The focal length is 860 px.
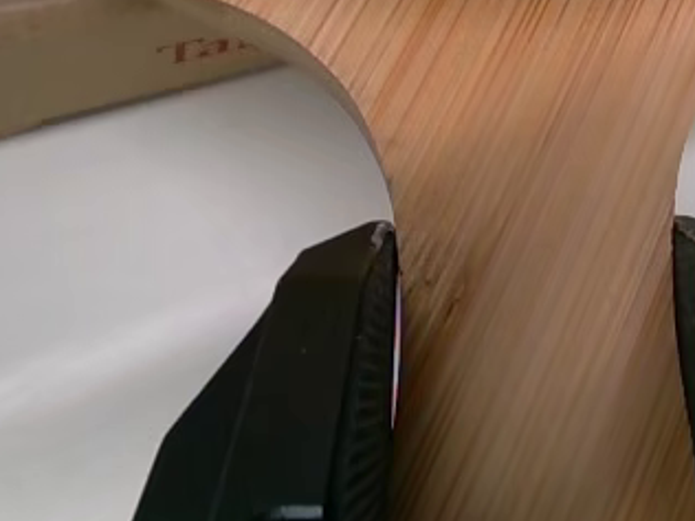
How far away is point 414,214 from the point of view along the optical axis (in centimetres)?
9.7

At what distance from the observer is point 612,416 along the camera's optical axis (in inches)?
3.47

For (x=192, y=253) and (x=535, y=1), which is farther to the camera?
(x=192, y=253)

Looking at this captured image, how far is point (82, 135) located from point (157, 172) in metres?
0.02

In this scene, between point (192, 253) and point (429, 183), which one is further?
point (192, 253)

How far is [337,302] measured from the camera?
0.08 meters

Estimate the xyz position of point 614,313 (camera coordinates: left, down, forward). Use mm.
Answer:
(-29, 6, 91)

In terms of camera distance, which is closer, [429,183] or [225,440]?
[225,440]

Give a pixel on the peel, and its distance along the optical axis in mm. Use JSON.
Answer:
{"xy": [511, 9], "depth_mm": 102}

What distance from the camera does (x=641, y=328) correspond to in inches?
3.54

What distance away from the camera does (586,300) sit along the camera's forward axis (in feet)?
0.30

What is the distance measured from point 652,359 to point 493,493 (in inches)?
0.85

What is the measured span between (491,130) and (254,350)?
0.04m

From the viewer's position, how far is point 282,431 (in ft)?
0.22

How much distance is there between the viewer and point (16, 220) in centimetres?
18.2

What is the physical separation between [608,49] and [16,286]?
5.09 inches

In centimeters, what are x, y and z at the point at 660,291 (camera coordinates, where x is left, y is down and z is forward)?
(-3.4, 0.3, 9.1)

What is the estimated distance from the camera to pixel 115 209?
7.30 inches
